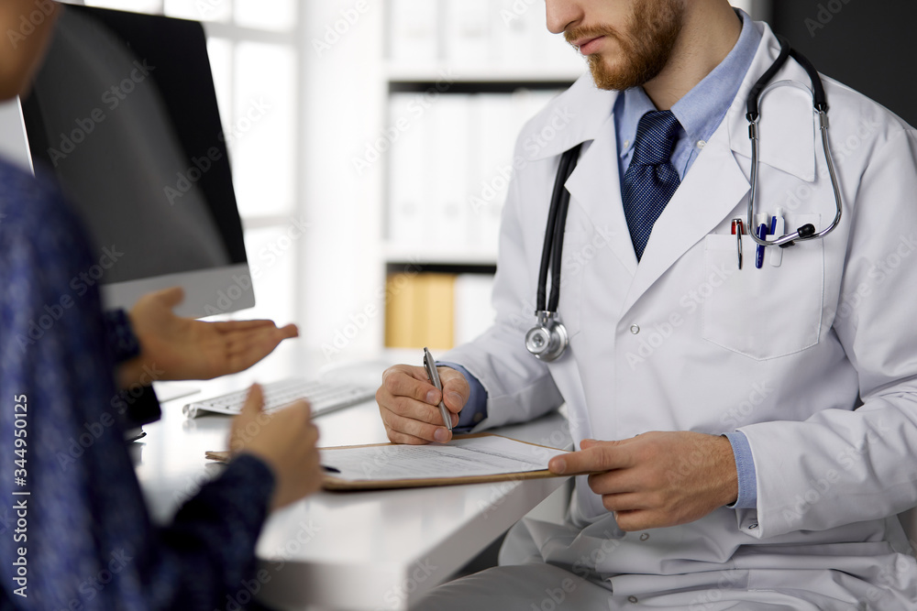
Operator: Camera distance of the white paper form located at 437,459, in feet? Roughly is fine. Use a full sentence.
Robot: In camera coordinates, the white paper form located at 437,459 has a depth of 4 feet.
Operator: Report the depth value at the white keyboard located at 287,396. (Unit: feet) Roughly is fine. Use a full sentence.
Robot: By my estimate, the white keyboard located at 287,396 is 5 feet from the camera.
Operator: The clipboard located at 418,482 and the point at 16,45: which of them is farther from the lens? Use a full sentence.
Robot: Of the two, the clipboard located at 418,482 and the point at 16,45, the farther is the clipboard located at 418,482.
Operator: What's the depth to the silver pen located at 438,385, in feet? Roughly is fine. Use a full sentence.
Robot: The depth of the silver pen located at 438,385 is 4 feet.
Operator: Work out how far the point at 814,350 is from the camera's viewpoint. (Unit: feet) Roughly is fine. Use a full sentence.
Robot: The range from the camera to the point at 814,350 is 4 feet.
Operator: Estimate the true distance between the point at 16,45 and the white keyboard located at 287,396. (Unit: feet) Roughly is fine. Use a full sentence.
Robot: The estimated distance from the white keyboard located at 287,396 to the point at 16,45 is 2 feet.
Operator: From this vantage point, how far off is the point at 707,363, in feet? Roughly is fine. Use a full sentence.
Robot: The image puts the point at 707,363 at a depth of 4 feet.
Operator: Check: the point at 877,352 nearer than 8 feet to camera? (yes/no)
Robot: Yes.
